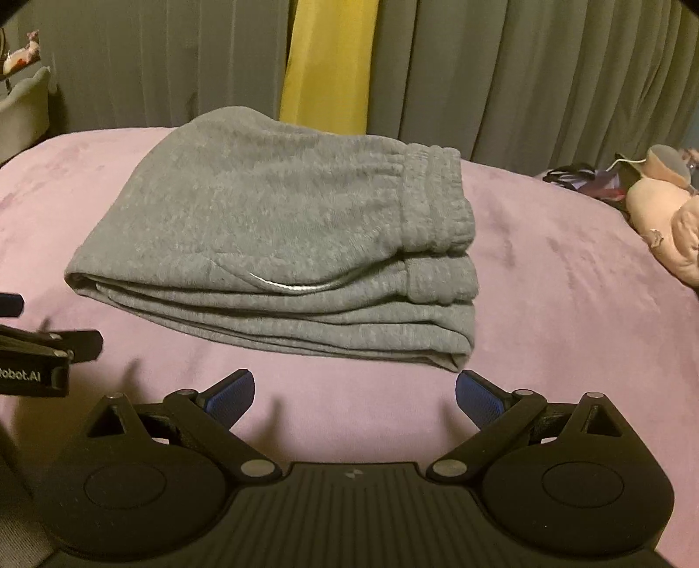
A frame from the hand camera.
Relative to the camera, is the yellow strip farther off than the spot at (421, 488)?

yes

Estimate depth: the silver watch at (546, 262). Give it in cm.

silver watch not visible

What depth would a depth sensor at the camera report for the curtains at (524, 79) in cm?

86.1 cm

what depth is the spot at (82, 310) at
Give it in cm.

21.2 cm

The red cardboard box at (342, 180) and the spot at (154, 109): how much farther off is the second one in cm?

not found

